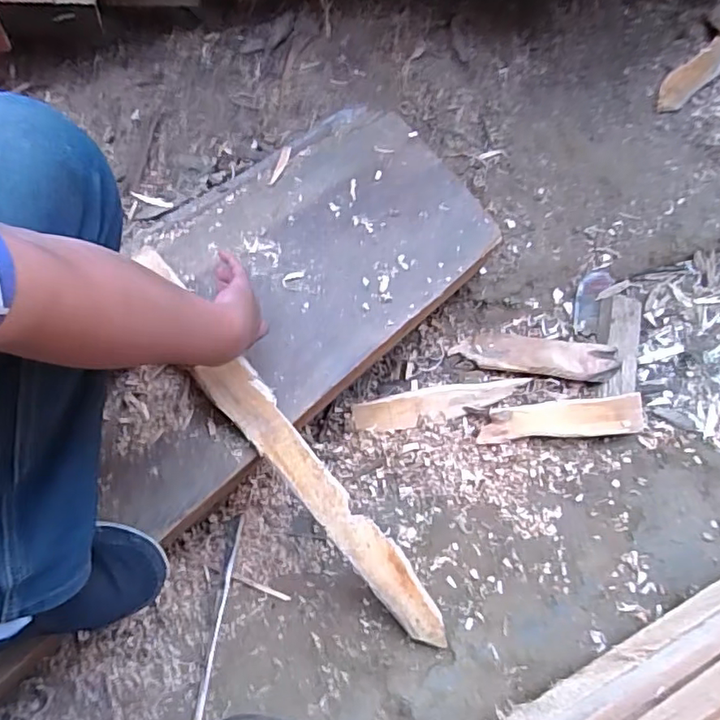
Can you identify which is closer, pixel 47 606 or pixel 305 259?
pixel 47 606

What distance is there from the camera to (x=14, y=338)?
0.949 feet

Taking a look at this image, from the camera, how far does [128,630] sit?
2.392 ft

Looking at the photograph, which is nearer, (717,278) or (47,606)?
(47,606)

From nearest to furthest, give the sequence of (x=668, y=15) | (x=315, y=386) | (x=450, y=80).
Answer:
1. (x=315, y=386)
2. (x=450, y=80)
3. (x=668, y=15)

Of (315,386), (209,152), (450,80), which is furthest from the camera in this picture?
(450,80)

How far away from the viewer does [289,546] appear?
79.9cm

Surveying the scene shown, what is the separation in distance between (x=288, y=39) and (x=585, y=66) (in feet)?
1.667

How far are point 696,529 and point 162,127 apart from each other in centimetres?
96.6

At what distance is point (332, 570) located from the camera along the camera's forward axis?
0.777 m

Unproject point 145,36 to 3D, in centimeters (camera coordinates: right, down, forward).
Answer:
(-31.3, -47.3, 83.5)

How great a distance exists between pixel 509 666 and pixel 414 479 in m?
0.279

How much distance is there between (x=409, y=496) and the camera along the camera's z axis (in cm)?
84.5

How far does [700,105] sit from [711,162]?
119mm

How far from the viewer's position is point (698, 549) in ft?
2.475

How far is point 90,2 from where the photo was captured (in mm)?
722

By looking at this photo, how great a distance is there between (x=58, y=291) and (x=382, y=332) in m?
0.443

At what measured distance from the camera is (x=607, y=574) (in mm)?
750

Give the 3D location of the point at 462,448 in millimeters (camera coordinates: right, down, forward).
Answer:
(158, 137, 854)

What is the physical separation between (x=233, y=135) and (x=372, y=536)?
23.94 inches

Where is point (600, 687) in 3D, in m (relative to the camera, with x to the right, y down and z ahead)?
(0.258, 0.352, 0.584)

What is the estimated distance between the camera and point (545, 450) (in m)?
0.876

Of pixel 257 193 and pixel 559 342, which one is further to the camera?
pixel 559 342
